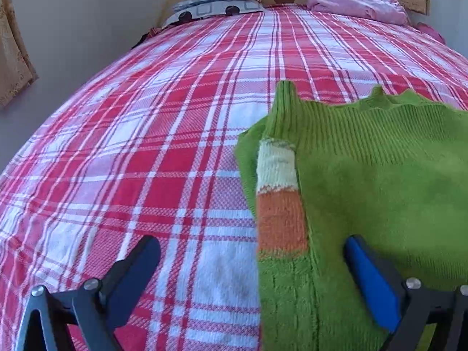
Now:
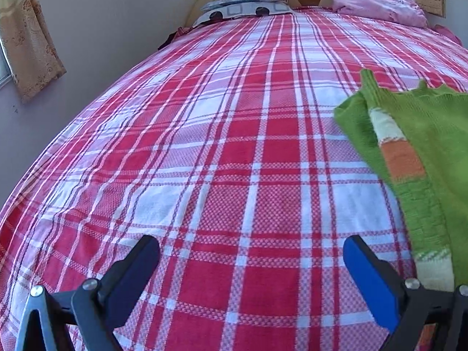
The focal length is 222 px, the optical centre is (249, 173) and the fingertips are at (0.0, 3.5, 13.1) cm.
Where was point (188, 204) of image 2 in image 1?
[79, 246]
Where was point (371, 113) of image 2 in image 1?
[260, 148]
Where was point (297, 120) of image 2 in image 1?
[196, 150]
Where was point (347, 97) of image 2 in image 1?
[263, 116]
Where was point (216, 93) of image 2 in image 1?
[137, 114]
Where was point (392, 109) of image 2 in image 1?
[304, 138]
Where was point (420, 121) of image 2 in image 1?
[347, 152]
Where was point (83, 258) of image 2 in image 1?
[16, 283]
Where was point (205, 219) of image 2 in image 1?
[88, 263]
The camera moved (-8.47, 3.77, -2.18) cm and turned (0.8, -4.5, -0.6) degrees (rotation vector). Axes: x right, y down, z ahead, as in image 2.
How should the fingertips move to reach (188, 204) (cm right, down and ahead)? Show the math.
Same point in image 1: (79, 246)
Lens distortion: too large to triangulate
Estimated depth ≈ 17.2 cm
Right of the camera ≈ -4.9 cm
Down from the camera ≈ 2.5 cm
Offset = (right, down, depth) − fingertips = (-4.9, 2.5, 17.2) − (0.0, 3.5, 13.1) = (-4.9, -1.0, 4.1) cm
Would the fingertips close on that exact spot? no
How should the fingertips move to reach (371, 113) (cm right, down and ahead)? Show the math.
Same point in image 1: (260, 148)
Lens distortion: too large to triangulate
Estimated depth ≈ 16.6 cm
Right of the camera ≈ 10.6 cm
Down from the camera ≈ -5.1 cm
Offset = (right, down, depth) − fingertips = (10.6, -5.1, 16.6) − (0.0, 3.5, 13.1) = (10.6, -8.6, 3.5) cm
Would the fingertips close on that exact spot? no
